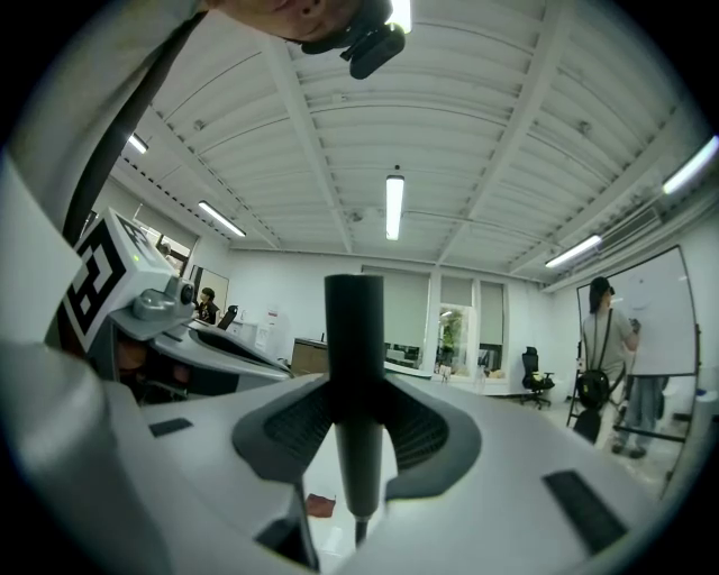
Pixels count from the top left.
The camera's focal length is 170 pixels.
> i need the depth for point (x=412, y=244)
(1) 1.5 feet
(2) 10.6 feet
(3) 5.5 feet
(4) 2.9 feet
(2) 10.6 feet
> Where along the depth axis is point (x=454, y=329), counting from the camera?
(1) 6.0 feet
(2) 10.7 feet
(2) 10.7 feet
> Kindly provide the distance between point (x=396, y=215) and point (x=454, y=329).
(1) 4.2 feet
(2) 17.9 feet
(3) 8.7 feet
(3) 8.7 feet
> What's the z-distance of point (x=328, y=174) from the camera?
(1) 6.0 feet
(2) 26.1 feet
(3) 2.9 feet
(4) 12.5 feet
(1) 6.0 feet
> Where along the depth axis is point (x=491, y=372), counting from the camera?
(1) 4.9 feet
(2) 9.4 feet
(3) 2.6 feet
(2) 9.4 feet
> How far away from the viewer does point (x=396, y=215) sit?
(1) 9.6 feet
(2) 6.6 feet
(3) 4.5 feet
(4) 14.1 feet
(2) 6.6 feet
> Which one is closer up, point (x=415, y=189) or point (x=467, y=146)?
(1) point (x=415, y=189)
(2) point (x=467, y=146)
(2) point (x=467, y=146)
> What's the distance between point (x=491, y=372) and point (x=412, y=244)?
(1) 38.9 feet
(2) 10.4 feet
(3) 20.1 feet
(2) 10.4 feet
